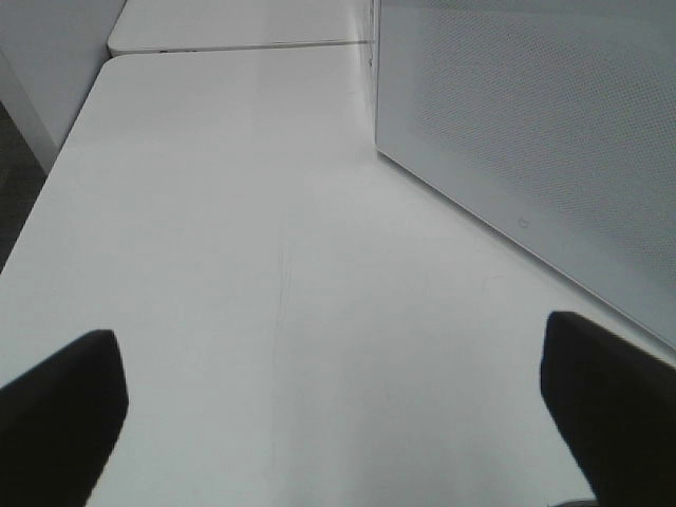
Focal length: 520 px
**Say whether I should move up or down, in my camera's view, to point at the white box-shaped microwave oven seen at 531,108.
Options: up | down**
up

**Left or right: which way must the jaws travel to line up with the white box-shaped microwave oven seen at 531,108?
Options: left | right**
right

